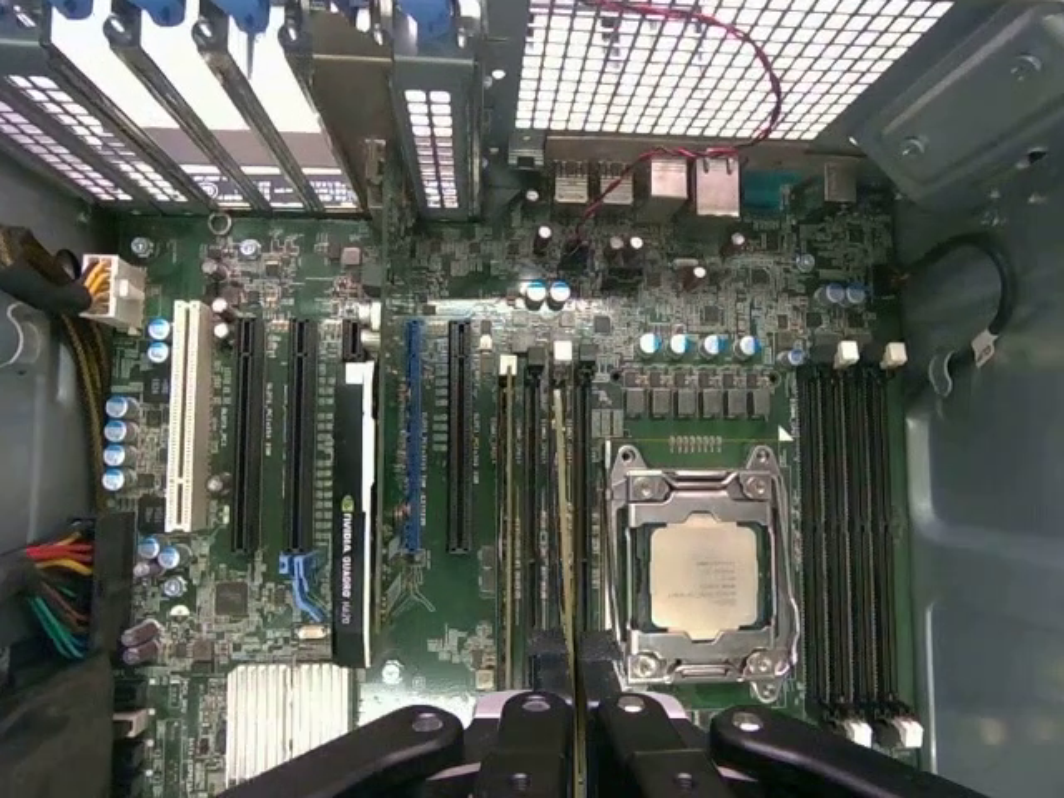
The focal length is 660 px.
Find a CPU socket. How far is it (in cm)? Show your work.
Pixel: (704, 607)
Endpoints: (702, 681), (704, 470)
Size in pixels = sqrt((704 - 702)**2 + (681 - 470)**2) = 211 px
Actual size ~ 8.3 cm
Depth = focal length * actual size / size in pixels = 660 * 8.3 / 211 = 26.0 cm
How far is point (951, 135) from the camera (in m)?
0.201
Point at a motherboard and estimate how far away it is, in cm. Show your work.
Pixel: (423, 449)
Endpoints: (125, 510), (902, 462)
Size in pixels = sqrt((902 - 125)**2 + (510 - 462)**2) = 778 px
Actual size ~ 31.1 cm
Depth = focal length * actual size / size in pixels = 660 * 31.1 / 778 = 26.4 cm
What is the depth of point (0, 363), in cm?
20.5
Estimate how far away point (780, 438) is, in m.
0.271
